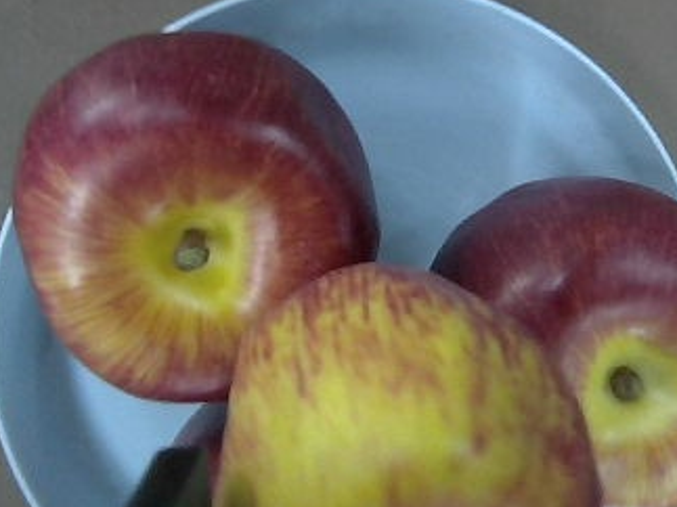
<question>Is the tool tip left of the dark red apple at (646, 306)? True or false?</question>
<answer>True.</answer>
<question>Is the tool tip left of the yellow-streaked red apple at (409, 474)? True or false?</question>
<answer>False.</answer>
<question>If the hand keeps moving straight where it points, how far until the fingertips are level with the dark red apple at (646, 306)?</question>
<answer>Approximately 4 cm.</answer>
